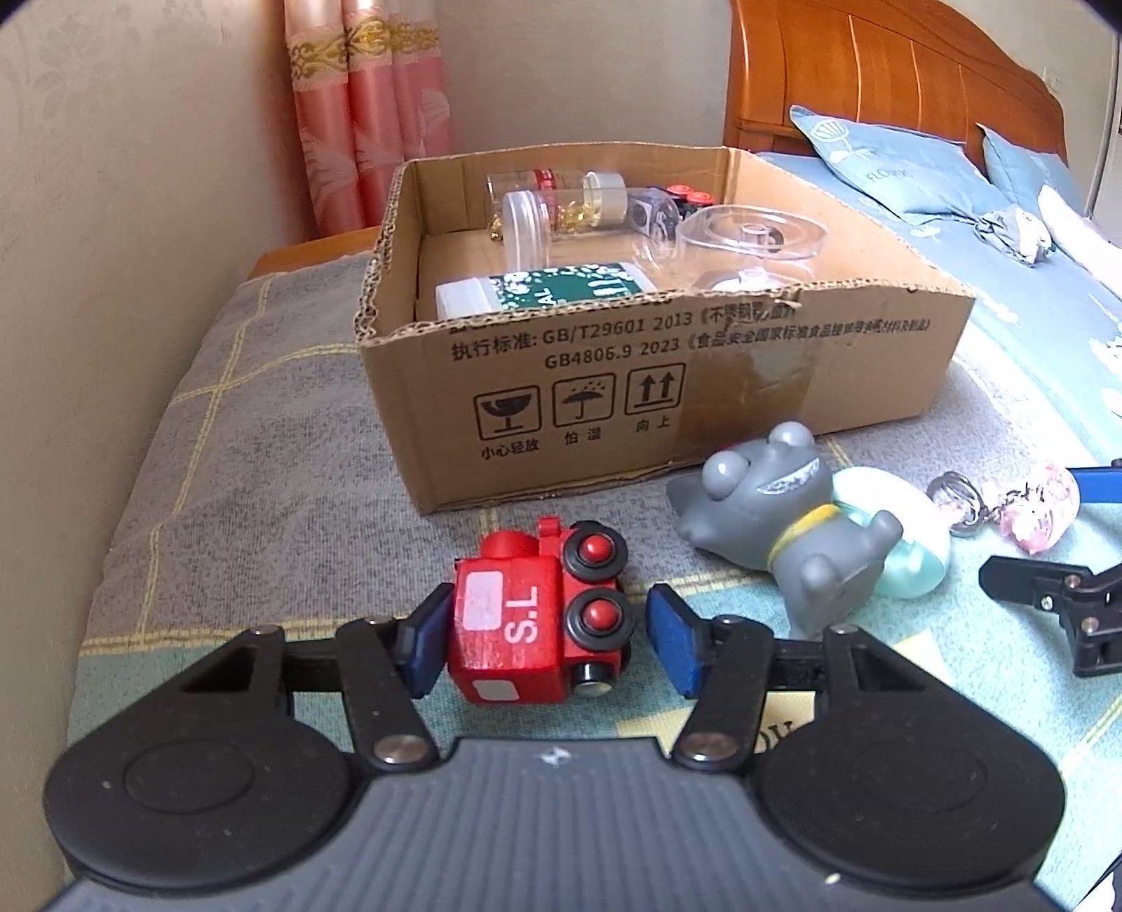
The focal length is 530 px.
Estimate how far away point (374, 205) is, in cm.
56.7
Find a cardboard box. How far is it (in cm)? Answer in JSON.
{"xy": [496, 407], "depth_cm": 15.9}
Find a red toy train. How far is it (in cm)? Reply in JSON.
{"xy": [543, 621], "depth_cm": 12.9}
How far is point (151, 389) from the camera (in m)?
0.24
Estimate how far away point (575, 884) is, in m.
0.04
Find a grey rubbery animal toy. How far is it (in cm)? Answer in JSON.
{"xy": [757, 504], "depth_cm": 14.9}
